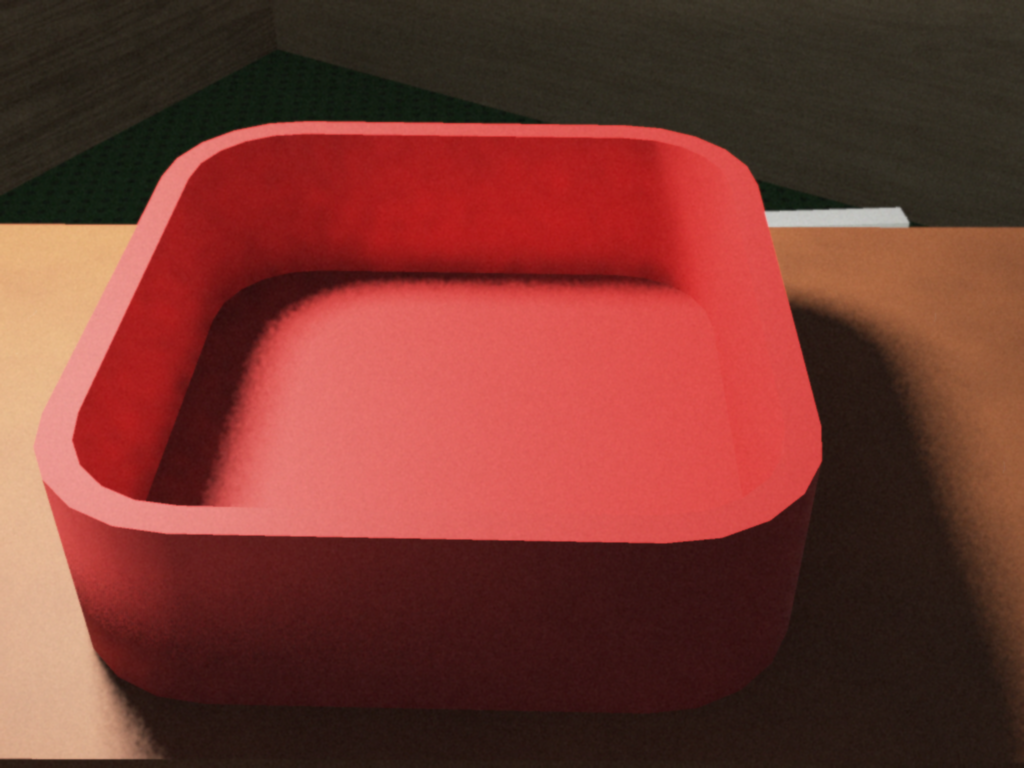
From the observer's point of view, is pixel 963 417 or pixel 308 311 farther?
pixel 308 311

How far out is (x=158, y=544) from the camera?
227 millimetres

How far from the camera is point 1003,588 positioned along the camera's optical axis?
0.279 m

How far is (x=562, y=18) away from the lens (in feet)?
11.365

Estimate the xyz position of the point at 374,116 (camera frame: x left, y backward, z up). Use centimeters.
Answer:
(40.2, -370.6, 78.3)

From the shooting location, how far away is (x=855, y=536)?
0.291 meters

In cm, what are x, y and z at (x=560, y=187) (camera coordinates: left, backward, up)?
(-1.4, -35.6, 5.5)

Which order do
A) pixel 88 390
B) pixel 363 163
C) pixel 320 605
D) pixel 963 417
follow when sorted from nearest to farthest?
pixel 320 605 → pixel 88 390 → pixel 963 417 → pixel 363 163

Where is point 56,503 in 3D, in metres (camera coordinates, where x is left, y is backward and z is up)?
(0.085, -0.236, -0.022)

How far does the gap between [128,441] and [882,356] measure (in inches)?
7.82

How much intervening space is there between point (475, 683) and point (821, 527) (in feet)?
0.311

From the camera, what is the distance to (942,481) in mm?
306

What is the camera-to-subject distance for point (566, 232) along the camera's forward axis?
36.5 centimetres

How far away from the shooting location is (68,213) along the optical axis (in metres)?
3.259

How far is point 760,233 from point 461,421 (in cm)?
8.7

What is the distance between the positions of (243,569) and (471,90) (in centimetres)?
364.7

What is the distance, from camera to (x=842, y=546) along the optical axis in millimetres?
289

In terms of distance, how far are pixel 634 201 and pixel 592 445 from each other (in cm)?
8.2

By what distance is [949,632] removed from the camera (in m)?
0.269

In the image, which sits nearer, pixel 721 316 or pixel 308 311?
pixel 721 316

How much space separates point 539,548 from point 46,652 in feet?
0.369

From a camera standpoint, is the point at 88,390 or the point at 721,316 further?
the point at 721,316

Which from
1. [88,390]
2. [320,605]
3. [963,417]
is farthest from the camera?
[963,417]
